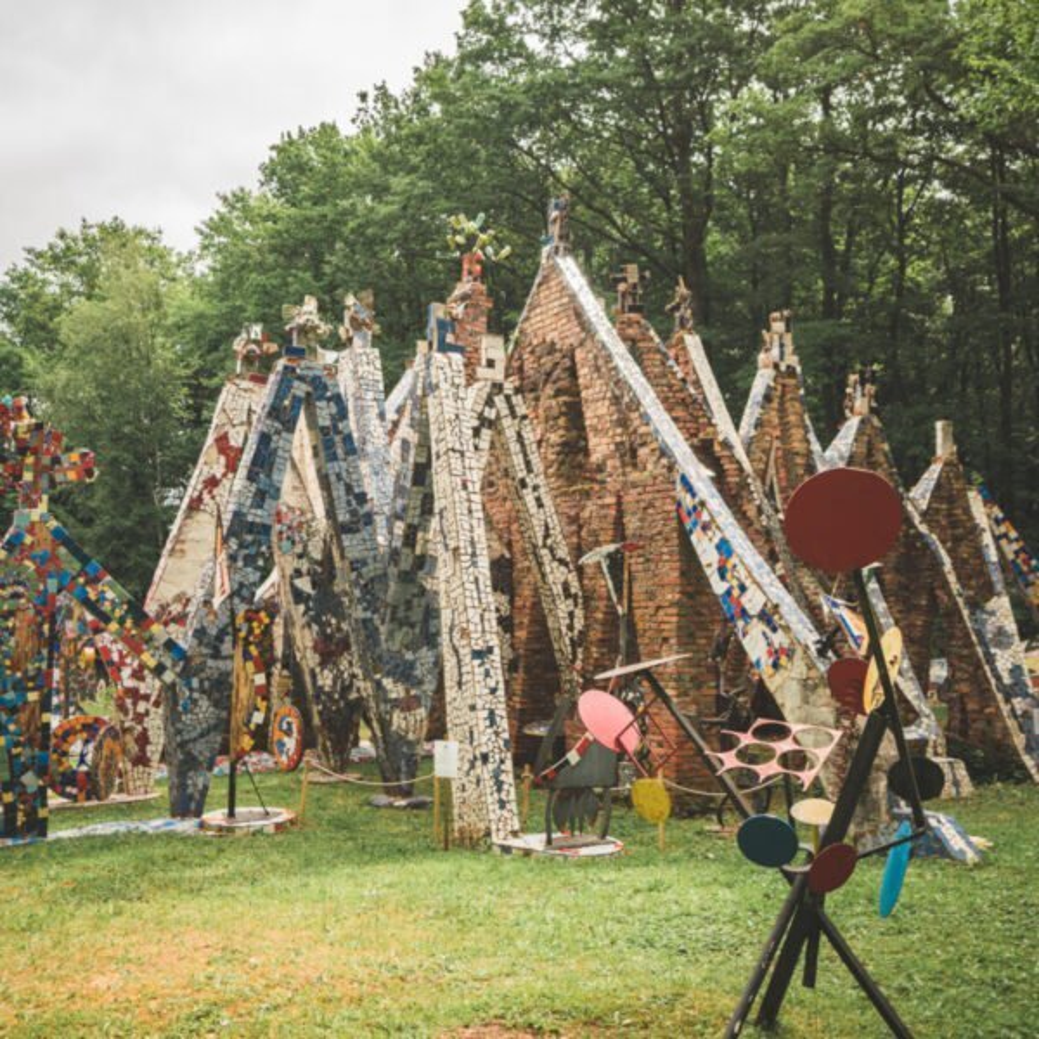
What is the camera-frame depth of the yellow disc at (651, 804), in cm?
580.1
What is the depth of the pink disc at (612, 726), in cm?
496.9
